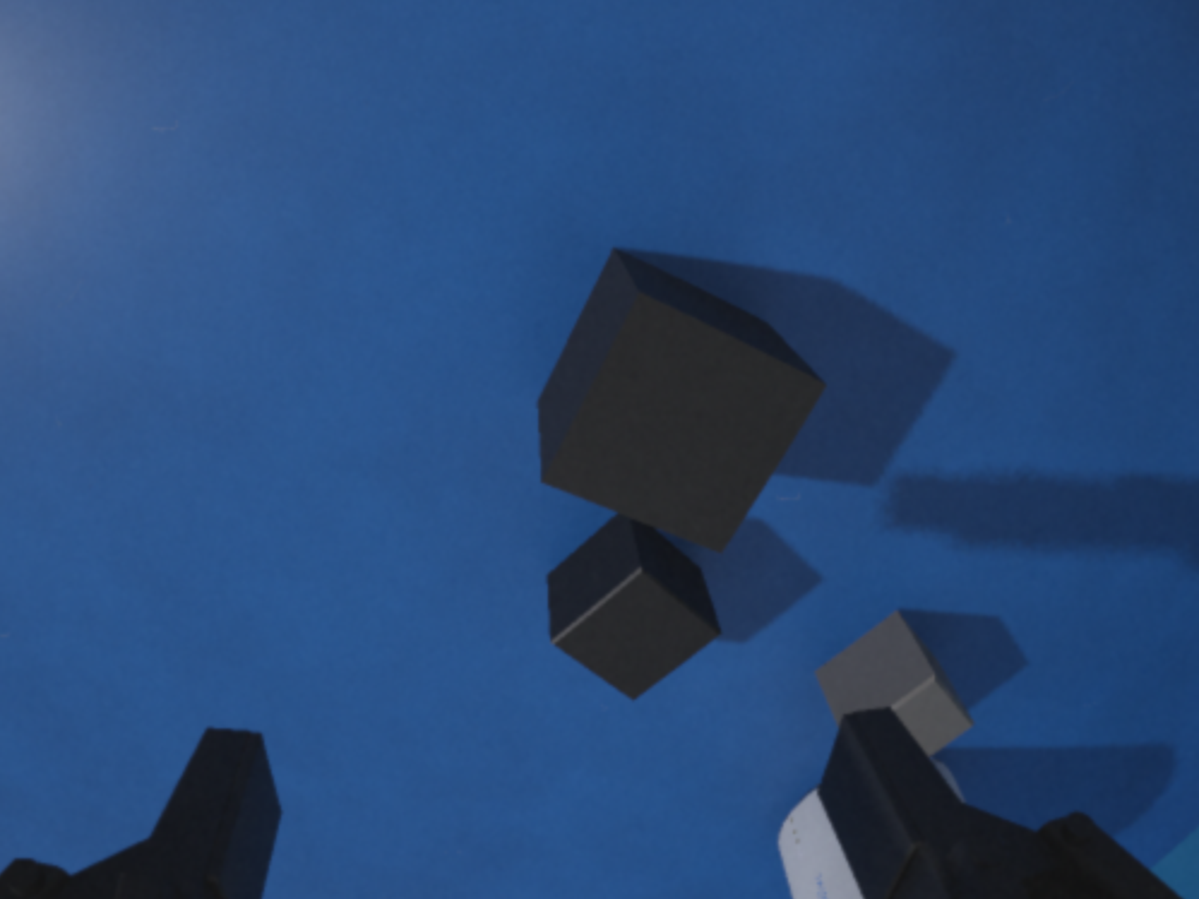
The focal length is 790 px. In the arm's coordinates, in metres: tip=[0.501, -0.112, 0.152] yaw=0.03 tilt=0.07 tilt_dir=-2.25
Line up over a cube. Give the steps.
Cube: at (671, 405)
Going straight down, the gripper lands at: (542, 438)
Error right in the image ≈ 0.024 m
Error up in the image ≈ 0.027 m
Image right, in the arm's axes = (cos(yaw), sin(yaw)) = (cos(0.03), sin(0.03)) = (1.000, 0.030)
Image up, in the arm's axes = (-sin(yaw), cos(yaw)) = (-0.030, 1.000)
Move = error right * image right + error up * image up = 0.024 * (1.000, 0.030) + 0.027 * (-0.030, 1.000) = (0.023, 0.028) m
Goal = tip + move = (0.501, -0.112) + (0.023, 0.028) = (0.524, -0.084) m
Distance to move = sqrt(0.023^2 + 0.028^2) = 0.036 m
Lined up to begin with (within 0.02 m)? 0.036 >= 0.02, so no
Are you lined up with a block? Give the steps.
Block: at (630, 606)
Going straight down, the gripper lands at: (542, 438)
Error right in the image ≈ 0.021 m
Error up in the image ≈ -0.030 m
Image right, in the arm's axes = (cos(yaw), sin(yaw)) = (cos(0.03), sin(0.03)) = (1.000, 0.030)
Image up, in the arm's axes = (-sin(yaw), cos(yaw)) = (-0.030, 1.000)
Move = error right * image right + error up * image up = 0.021 * (1.000, 0.030) + (-0.030) * (-0.030, 1.000) = (0.022, -0.029) m
Goal = tip + move = (0.501, -0.112) + (0.022, -0.029) = (0.523, -0.141) m
Distance to move = sqrt(0.022^2 + (-0.029)^2) = 0.036 m
Lined up (within 0.02 m)? 0.036 >= 0.02, so no
